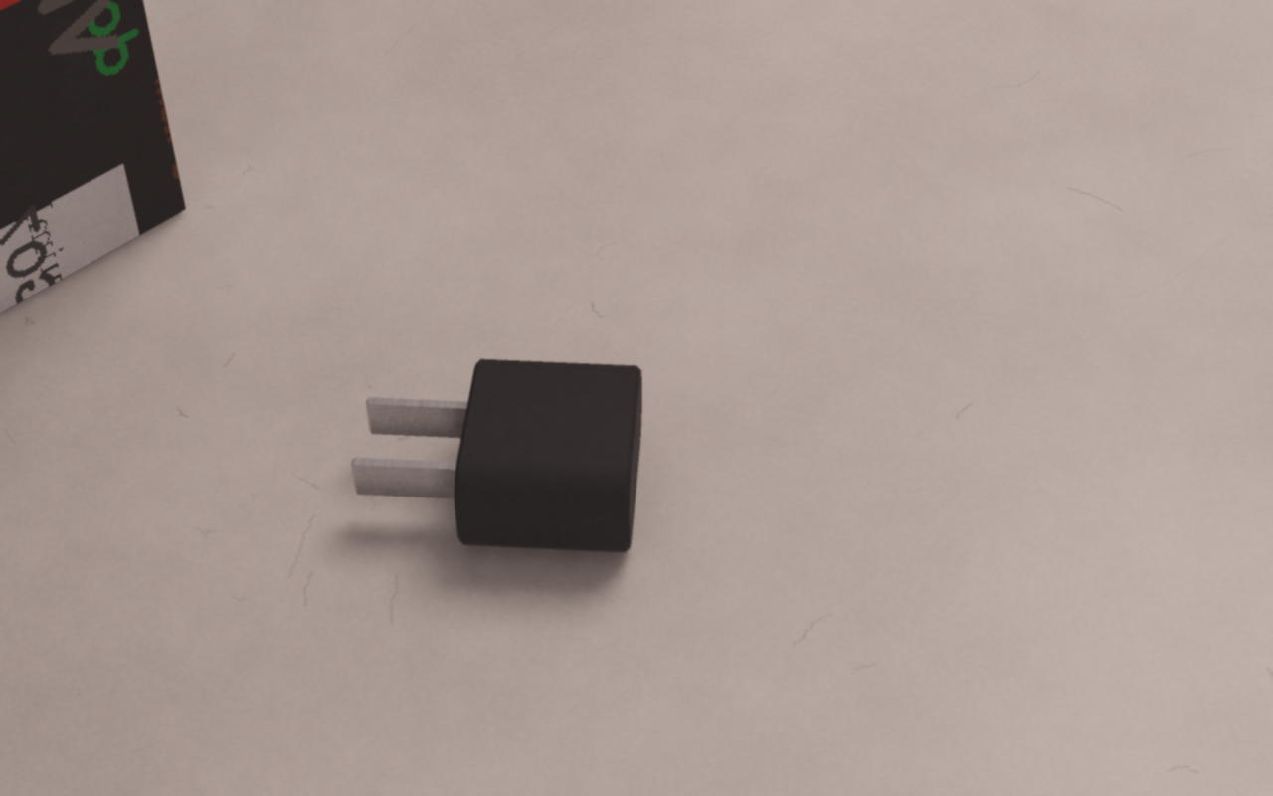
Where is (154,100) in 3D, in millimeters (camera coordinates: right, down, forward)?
(-80, -50, 328)

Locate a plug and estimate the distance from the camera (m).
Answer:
[524, 455], 0.279 m

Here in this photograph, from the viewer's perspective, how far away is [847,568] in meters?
0.284

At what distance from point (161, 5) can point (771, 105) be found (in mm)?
126

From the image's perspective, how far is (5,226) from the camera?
317 millimetres

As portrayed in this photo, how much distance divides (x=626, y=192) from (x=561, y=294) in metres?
0.030

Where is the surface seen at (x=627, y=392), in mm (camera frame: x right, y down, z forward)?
(-1, -1, 288)

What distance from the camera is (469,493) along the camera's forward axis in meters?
0.277

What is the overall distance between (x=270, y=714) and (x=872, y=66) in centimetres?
18.2

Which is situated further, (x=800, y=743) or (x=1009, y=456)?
(x=1009, y=456)

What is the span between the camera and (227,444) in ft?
0.995

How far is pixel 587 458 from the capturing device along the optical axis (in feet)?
0.912

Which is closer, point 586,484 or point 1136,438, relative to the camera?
point 586,484

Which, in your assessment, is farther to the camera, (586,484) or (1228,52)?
(1228,52)

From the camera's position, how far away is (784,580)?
0.928 ft

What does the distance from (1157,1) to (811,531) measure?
0.164 m

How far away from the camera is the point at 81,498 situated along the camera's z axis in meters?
0.295

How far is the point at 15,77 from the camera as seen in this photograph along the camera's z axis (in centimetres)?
30.4
